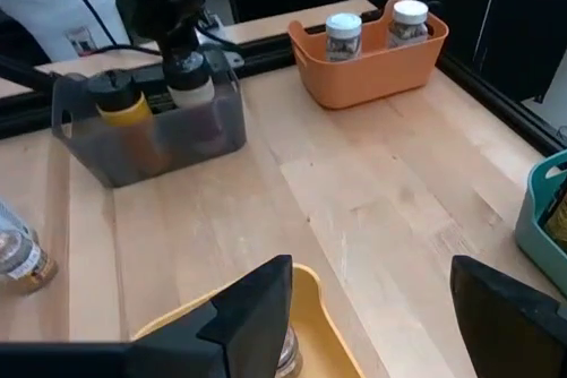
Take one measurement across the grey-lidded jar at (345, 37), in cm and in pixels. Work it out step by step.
Physical size ≈ 4.2 cm
Edge pixels: (327, 37), (360, 37)
Size in pixels = 360 - 327 = 33 px
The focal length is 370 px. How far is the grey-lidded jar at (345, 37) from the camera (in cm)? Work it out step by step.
Distance from the camera = focal length × physical size / size in pixels = 370 × 4.2 / 33 = 47.1 cm
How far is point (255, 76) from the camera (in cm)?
57.3
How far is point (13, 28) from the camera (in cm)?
199.1
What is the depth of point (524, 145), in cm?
46.4
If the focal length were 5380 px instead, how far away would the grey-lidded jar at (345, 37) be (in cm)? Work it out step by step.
Distance from the camera = focal length × physical size / size in pixels = 5380 × 4.2 / 33 = 684.7 cm
